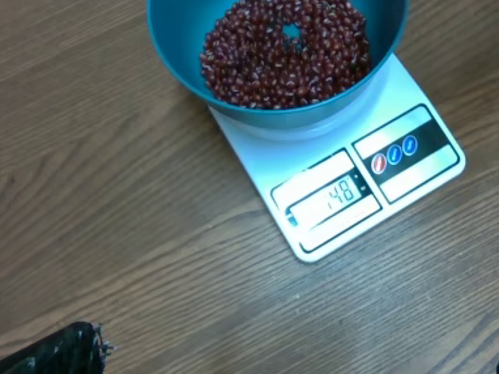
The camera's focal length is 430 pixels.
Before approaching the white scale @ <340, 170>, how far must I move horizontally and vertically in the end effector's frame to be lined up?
To center the white scale @ <340, 170> on the tool axis, the gripper moves 2.4 centimetres to the right and 5.2 centimetres down.
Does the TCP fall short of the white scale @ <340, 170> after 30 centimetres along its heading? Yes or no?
No
